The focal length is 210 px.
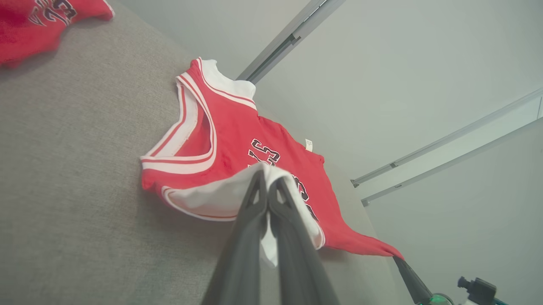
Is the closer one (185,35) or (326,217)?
(326,217)

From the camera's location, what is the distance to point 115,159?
0.584 feet

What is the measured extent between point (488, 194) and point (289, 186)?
1.251 metres

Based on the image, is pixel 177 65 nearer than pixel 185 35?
Yes

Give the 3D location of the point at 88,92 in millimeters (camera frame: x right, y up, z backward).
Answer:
(-171, 66, -187)

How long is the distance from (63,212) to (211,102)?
22.5 cm

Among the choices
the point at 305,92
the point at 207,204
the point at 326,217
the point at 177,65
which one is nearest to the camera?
the point at 207,204

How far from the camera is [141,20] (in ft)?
1.041

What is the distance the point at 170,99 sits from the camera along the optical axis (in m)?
0.263

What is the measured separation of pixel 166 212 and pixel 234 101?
232 mm

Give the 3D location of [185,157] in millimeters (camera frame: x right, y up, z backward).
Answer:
(-92, 6, -222)

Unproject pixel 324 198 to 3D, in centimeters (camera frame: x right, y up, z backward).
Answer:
(11.5, -7.8, -45.5)

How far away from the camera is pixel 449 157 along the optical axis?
1081 mm

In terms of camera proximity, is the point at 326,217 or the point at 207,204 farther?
the point at 326,217

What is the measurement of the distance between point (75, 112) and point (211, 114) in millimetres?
156

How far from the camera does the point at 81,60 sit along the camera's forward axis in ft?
0.648

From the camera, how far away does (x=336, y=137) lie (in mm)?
1044

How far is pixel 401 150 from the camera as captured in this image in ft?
3.849

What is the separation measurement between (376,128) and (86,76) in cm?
108.3

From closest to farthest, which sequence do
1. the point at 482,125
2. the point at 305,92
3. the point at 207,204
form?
the point at 207,204 → the point at 305,92 → the point at 482,125

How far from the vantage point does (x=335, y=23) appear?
0.647m

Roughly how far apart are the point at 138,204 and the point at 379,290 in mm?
538

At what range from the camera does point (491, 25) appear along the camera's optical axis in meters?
0.665
